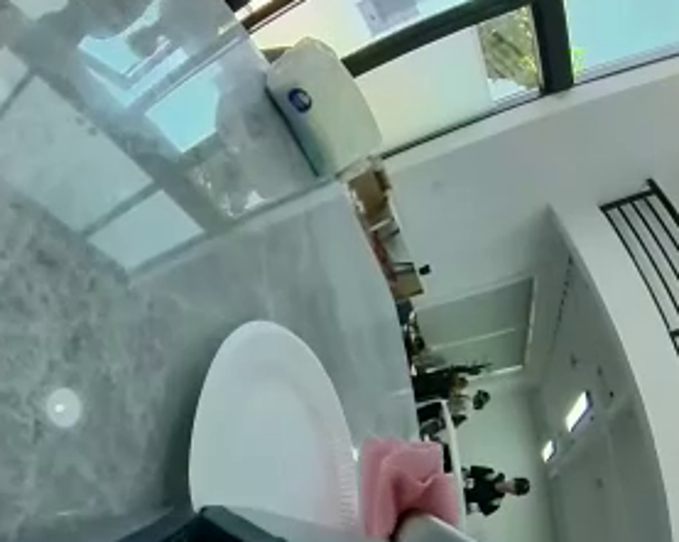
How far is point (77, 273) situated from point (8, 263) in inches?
0.84

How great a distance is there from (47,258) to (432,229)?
4.223m

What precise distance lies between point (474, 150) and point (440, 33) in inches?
41.31

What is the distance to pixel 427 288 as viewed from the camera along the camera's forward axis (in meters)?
4.852

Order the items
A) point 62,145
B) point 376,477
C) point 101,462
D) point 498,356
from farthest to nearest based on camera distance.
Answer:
point 498,356 > point 376,477 > point 62,145 > point 101,462

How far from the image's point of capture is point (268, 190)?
0.892 feet

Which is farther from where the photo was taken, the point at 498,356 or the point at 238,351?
the point at 498,356

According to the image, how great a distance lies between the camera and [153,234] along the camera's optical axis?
0.125m

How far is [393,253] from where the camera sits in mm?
3720

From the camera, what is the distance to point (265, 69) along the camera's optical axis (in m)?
0.448

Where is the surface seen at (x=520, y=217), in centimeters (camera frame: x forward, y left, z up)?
(418.0, -196.8, 60.0)

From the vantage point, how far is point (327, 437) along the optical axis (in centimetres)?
19.4

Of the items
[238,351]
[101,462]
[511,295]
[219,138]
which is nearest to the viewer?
[101,462]

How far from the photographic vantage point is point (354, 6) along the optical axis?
279.0 cm

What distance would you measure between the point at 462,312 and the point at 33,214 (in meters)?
5.535

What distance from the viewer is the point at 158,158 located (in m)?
0.147

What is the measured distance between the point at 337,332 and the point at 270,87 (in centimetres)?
26.9

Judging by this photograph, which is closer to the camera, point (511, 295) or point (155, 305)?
point (155, 305)

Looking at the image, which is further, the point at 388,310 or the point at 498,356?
the point at 498,356

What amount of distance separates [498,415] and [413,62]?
5211 mm

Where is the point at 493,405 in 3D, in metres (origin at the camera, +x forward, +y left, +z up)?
(6.018, -2.613, -2.077)

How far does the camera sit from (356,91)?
43.6 centimetres

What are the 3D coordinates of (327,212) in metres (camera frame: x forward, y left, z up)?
(0.444, 0.013, 0.068)
